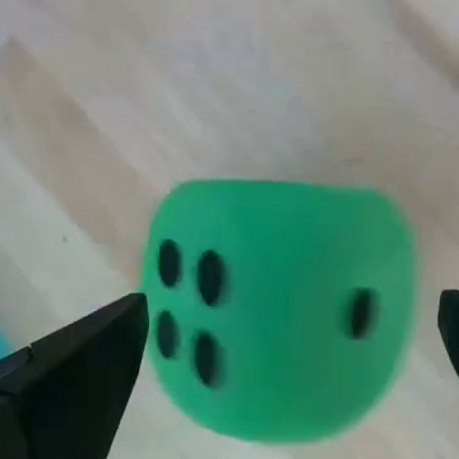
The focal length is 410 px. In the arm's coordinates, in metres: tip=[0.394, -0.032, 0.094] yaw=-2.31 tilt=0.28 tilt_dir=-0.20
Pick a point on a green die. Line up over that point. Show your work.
Green die: pixel (278, 274)
Where the gripper would land: (292, 305)
Offset right in the image: about -0.003 m
Offset up in the image: about 0.008 m
Image right, in the arm's axes = (cos(yaw), sin(yaw)) = (cos(-2.31), sin(-2.31)) = (-0.674, -0.739)
Image up, in the arm's axes = (-sin(yaw), cos(yaw)) = (0.739, -0.674)
Move = offset right * image right + offset up * image up = -0.003 * (-0.674, -0.739) + 0.008 * (0.739, -0.674) = (0.008, -0.003) m
Target = tip + move = (0.394, -0.032) + (0.008, -0.003) = (0.402, -0.035) m
Length of the move = sqrt(0.008^2 + (-0.003)^2) = 0.009 m
Already lined up (within 0.02 m)? 0.009 < 0.02, so yes
